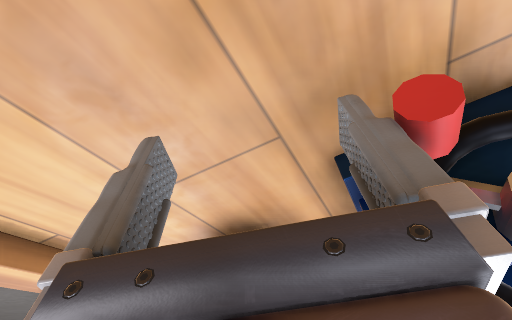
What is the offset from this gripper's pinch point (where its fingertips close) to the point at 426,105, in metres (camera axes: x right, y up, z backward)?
(0.066, 0.009, 0.050)

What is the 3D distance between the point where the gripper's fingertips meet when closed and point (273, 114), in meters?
0.05

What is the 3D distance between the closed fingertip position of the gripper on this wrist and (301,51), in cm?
5.8

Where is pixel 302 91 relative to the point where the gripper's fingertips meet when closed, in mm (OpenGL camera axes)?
(33, 33, -29)

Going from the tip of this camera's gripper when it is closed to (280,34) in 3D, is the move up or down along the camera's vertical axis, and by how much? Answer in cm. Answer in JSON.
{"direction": "up", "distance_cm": 5.6}

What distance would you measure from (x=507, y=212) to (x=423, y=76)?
0.08m

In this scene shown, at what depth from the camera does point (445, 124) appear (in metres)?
0.10

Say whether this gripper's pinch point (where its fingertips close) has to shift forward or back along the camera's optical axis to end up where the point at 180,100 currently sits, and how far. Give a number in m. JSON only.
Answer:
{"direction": "forward", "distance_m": 0.020}

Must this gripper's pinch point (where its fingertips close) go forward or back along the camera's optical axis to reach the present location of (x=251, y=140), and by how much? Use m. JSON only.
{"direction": "forward", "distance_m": 0.058}

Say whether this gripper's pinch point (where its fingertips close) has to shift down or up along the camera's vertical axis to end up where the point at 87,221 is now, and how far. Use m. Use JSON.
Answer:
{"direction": "down", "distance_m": 0.034}

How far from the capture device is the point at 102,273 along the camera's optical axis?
0.221ft

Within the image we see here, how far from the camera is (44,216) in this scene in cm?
24.7

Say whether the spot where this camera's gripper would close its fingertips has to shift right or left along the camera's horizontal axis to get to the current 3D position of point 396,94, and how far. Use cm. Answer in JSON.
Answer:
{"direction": "right", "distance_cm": 5.9}

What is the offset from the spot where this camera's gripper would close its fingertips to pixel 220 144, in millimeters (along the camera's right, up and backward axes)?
(-24, 0, -56)

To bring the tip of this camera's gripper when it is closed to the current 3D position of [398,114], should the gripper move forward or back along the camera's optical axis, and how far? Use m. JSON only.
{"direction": "back", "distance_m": 0.045}

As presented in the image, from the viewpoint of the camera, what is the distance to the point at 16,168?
0.20 metres

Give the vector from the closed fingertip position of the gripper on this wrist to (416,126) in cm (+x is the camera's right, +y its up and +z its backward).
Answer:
(6.3, 0.1, 4.8)

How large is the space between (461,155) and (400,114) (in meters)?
0.08

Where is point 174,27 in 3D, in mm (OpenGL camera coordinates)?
(-41, 66, -139)
